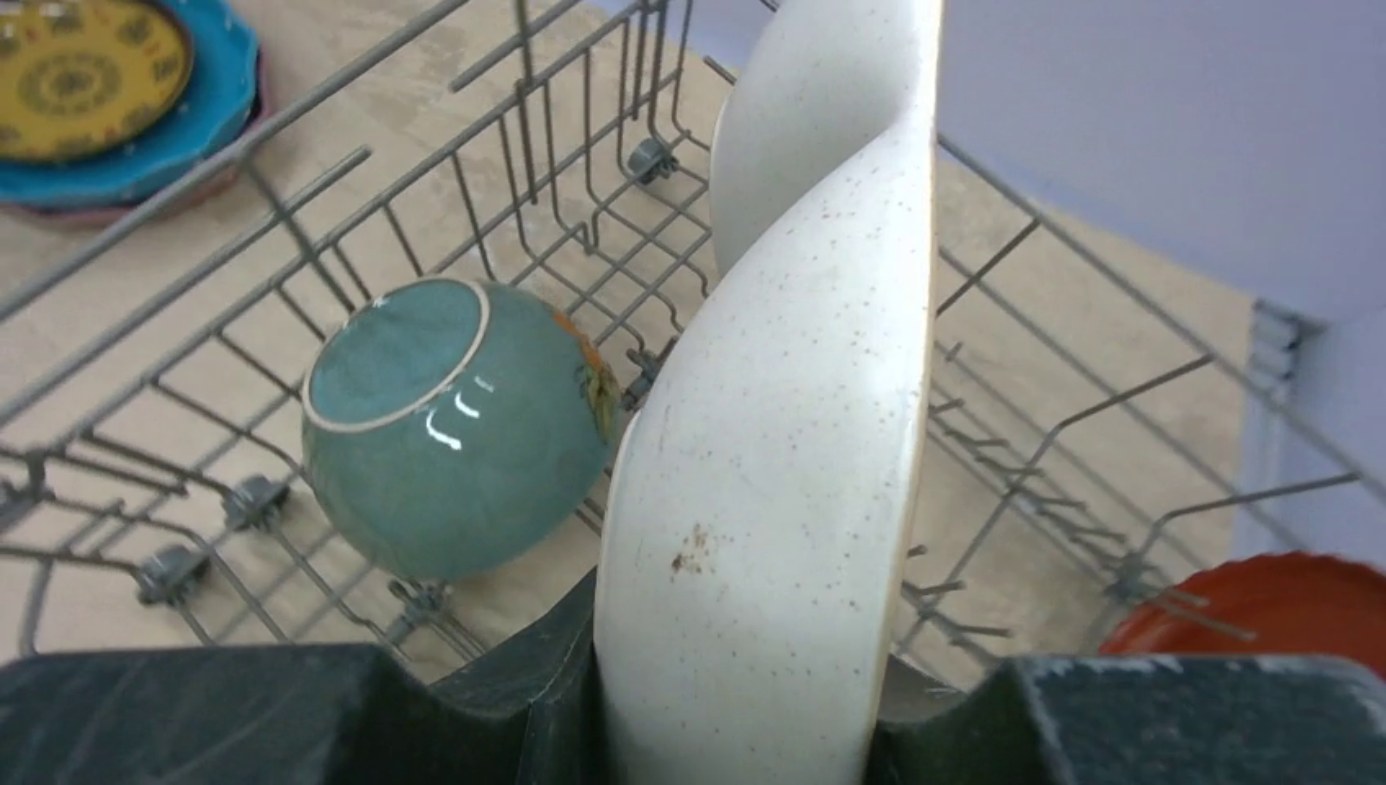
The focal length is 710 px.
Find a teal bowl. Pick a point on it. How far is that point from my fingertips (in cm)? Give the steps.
Where the fingertips would meet: at (694, 577), depth ≈ 14.6 cm
Teal bowl: at (460, 385), depth ≈ 28.9 cm
Ahead = object depth - fingertip depth = 28.9 - 14.6 = 14.3 cm
Right of the fingertips ≈ -9.8 cm
Down from the fingertips ≈ -4.3 cm
Straight-line distance = sqrt(ahead^2 + right^2 + down^2) = sqrt(14.3^2 + (-9.8)^2 + (-4.3)^2) = 17.9 cm
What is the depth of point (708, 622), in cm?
7.3
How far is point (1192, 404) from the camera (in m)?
0.53
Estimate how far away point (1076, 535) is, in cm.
47.1
